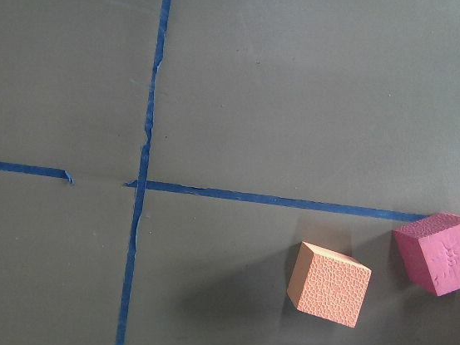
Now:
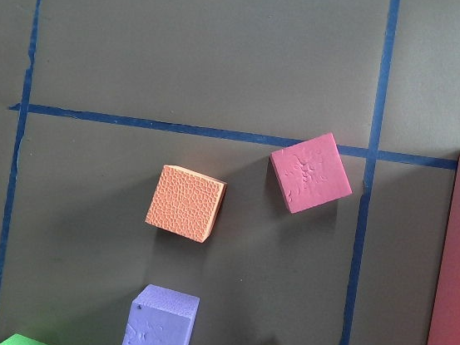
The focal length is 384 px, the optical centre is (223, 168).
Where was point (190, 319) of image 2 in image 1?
out of view
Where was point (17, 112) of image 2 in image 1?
[135, 189]
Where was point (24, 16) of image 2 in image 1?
[139, 90]
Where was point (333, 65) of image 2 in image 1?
[450, 143]
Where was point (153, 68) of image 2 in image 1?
[275, 145]
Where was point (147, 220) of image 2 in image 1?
[299, 308]
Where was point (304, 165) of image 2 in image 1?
[448, 250]
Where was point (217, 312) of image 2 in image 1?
out of view
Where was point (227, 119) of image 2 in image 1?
[350, 195]
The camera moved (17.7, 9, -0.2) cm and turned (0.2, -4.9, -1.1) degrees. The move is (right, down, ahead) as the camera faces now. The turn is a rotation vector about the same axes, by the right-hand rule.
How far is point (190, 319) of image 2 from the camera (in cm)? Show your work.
In image 1: out of view, so can't triangulate
Depth by eye ≈ 36.9 cm
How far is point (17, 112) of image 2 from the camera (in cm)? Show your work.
In image 1: (135, 189)
Lens distortion: small
Corrected for the turn = (135, 189) rotated by (-0.2, 4.9, 1.1) degrees = (169, 189)
Disparity in x = 169 - 17 = 152 px
Pixels from centre = 169 - 223 = -54 px
Depth = (focal length · move right - pixels from centre · move ahead) / disparity = (384 · 17.7 - (-54) · (-0.2)) / 152 = (6796.8 - 10.8) / 152 = 6786 / 152 = 44.6 cm
